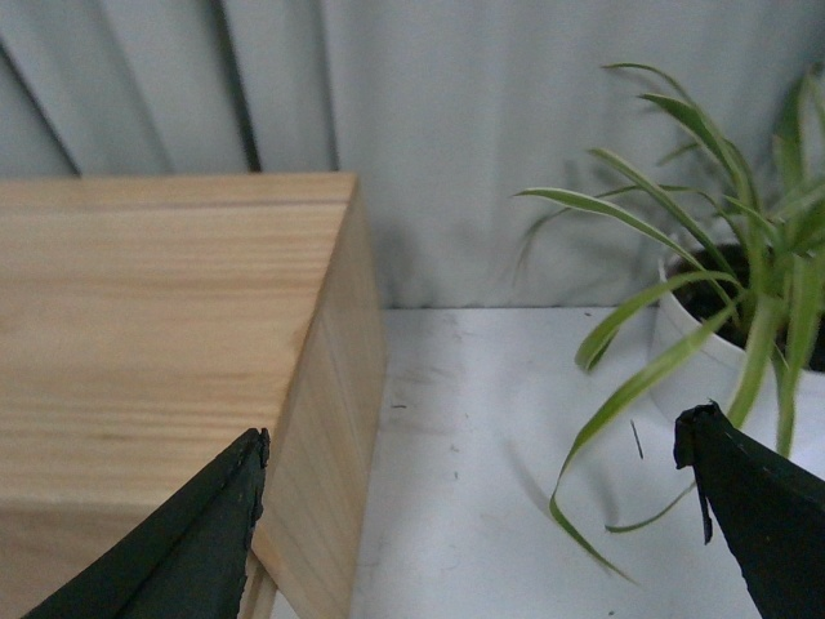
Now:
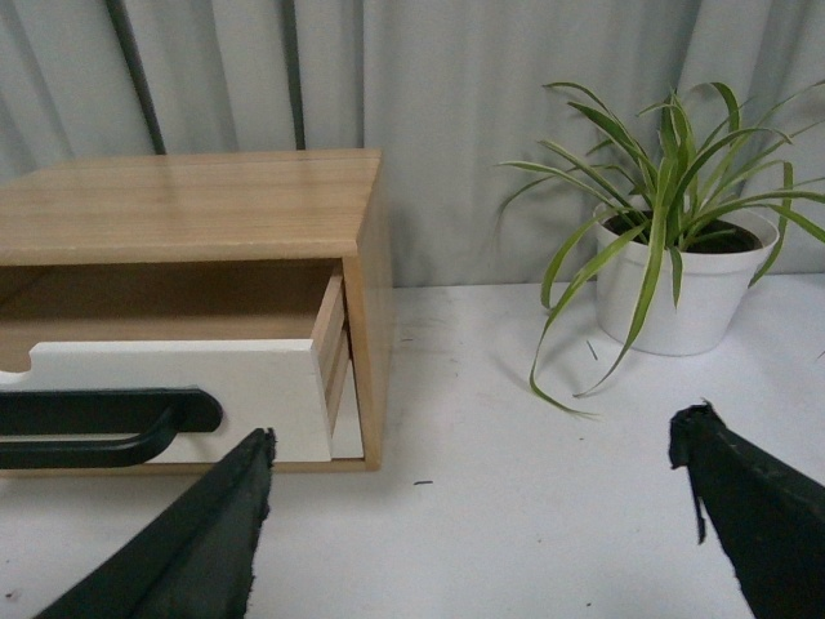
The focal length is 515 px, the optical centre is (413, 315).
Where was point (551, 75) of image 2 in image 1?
[616, 51]
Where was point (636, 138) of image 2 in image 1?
[735, 141]
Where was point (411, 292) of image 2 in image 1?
[411, 317]
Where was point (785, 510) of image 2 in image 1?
on the gripper
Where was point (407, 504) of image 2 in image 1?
out of view
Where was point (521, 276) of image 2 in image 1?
[553, 301]
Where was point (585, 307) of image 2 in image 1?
[633, 356]
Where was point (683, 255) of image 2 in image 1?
[793, 371]
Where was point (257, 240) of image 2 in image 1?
[88, 496]
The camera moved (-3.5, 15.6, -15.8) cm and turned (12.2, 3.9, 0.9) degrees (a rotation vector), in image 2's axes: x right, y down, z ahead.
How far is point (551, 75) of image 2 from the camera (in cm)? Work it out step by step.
Match in image 1: (616, 51)
Lens distortion: small
Without the rotation = (616, 51) rotated by (-12.2, -3.9, -0.9) degrees = (559, 179)
Shift in y = 179 - 75 = 104 px
Pixels from centre = 179 - 315 = -136 px
Depth = (focal length * move down - pixels from centre * move ahead) / shift = (515 * 15.6 - (-136) * (-15.8)) / 104 = (8034 - 2148.8) / 104 = 5885.2 / 104 = 56.6 cm
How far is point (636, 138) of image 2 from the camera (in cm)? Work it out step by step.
Match in image 1: (735, 141)
Lens distortion: small
Without the rotation = (735, 141) rotated by (-12.2, -3.9, -0.9) degrees = (673, 257)
Shift in y = 257 - 138 = 119 px
Pixels from centre = 257 - 315 = -58 px
Depth = (focal length * move down - pixels from centre * move ahead) / shift = (515 * 15.6 - (-58) * (-15.8)) / 119 = (8034 - 916.4) / 119 = 7117.6 / 119 = 59.8 cm
